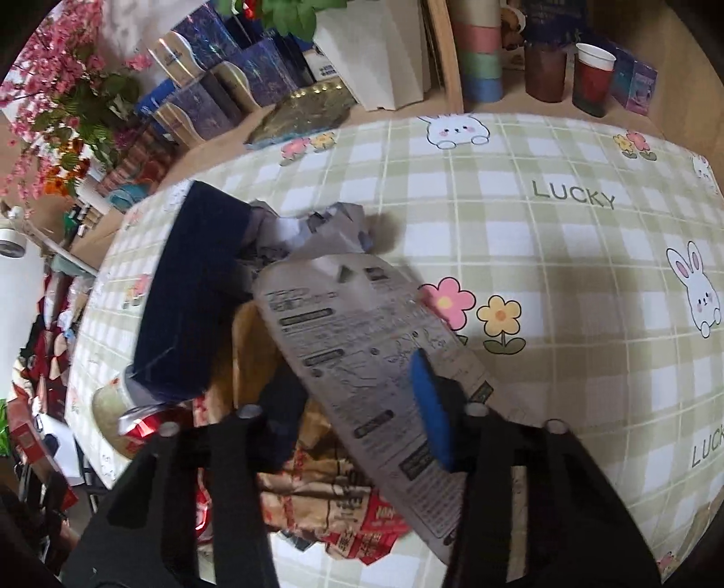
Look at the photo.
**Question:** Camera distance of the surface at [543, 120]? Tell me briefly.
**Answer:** The surface at [543, 120] sits about 9.3 in away.

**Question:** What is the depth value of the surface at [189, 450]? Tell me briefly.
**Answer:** About 2.4 in from the camera.

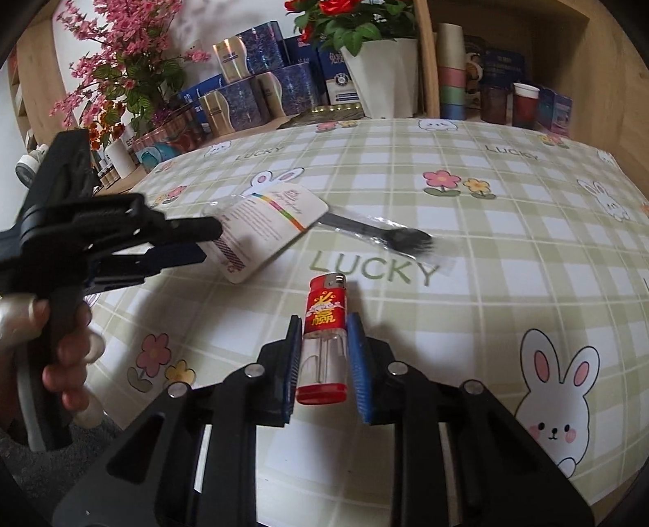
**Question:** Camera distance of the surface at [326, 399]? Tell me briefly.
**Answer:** The surface at [326, 399] sits about 4.0 in away.

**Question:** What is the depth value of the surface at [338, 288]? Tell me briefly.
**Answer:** About 5.6 in from the camera.

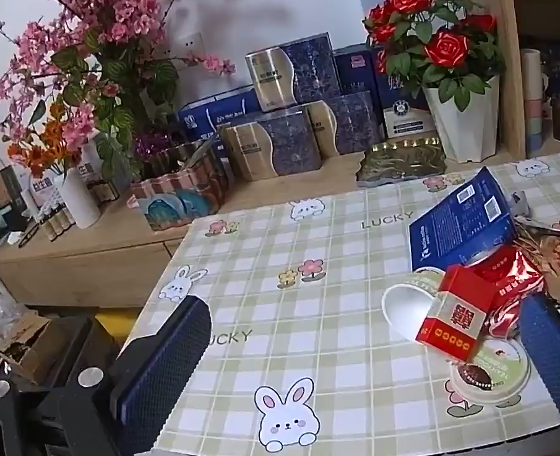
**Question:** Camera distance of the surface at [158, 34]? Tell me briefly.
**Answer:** The surface at [158, 34] sits about 36.8 in away.

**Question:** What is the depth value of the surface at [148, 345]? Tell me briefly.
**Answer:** About 3.6 in from the camera.

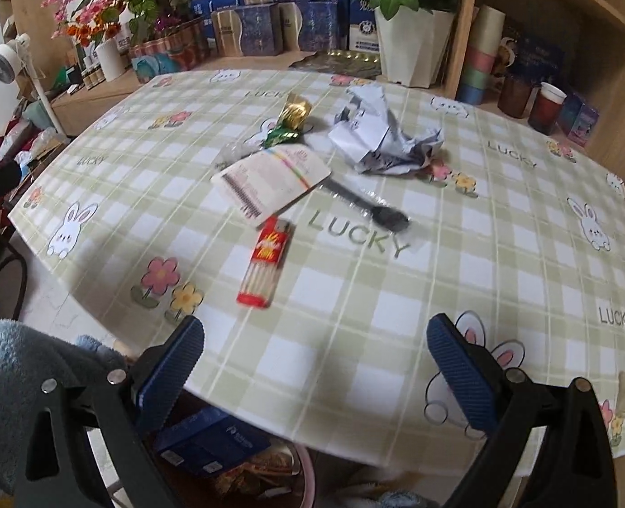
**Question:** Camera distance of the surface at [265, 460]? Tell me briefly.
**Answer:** The surface at [265, 460] sits about 15.0 in away.

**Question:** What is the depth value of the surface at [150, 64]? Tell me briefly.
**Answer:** About 23.6 in from the camera.

